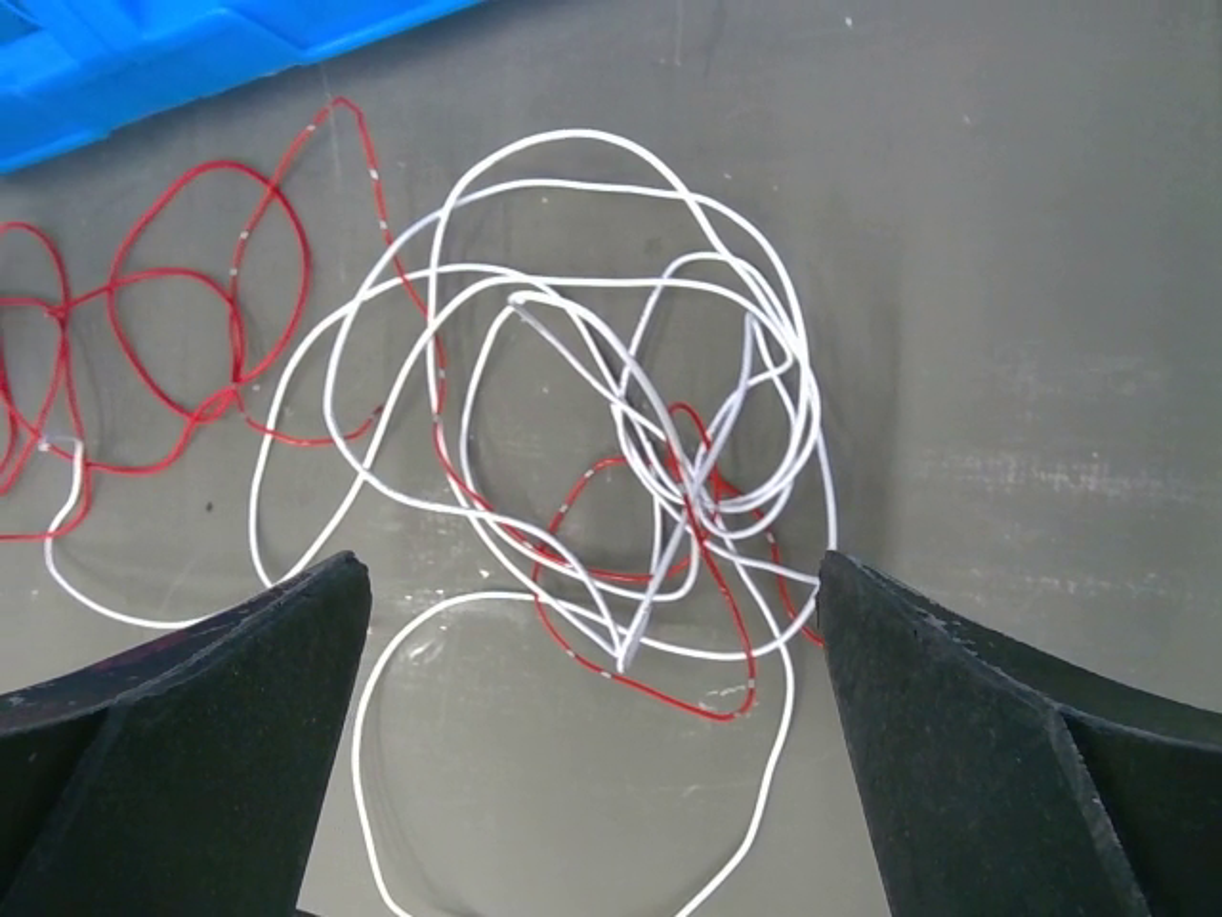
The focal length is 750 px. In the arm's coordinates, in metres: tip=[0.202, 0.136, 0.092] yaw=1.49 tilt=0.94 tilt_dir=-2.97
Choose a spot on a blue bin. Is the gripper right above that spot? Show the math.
Blue bin: pixel (86, 65)
Where the gripper would land: (680, 538)
Error right in the picture: about -0.169 m
Error up in the picture: about 0.141 m
Picture right, in the arm's axes = (cos(yaw), sin(yaw)) = (cos(1.49), sin(1.49)) = (0.081, 0.997)
Picture up, in the arm's axes = (-sin(yaw), cos(yaw)) = (-0.997, 0.081)
Move = error right * picture right + error up * picture up = -0.169 * (0.081, 0.997) + 0.141 * (-0.997, 0.081) = (-0.154, -0.157) m
Target = tip + move = (0.202, 0.136) + (-0.154, -0.157) = (0.048, -0.021) m
Distance to move = sqrt((-0.154)^2 + (-0.157)^2) = 0.220 m
Lined up (within 0.02 m)? 0.220 >= 0.02, so no
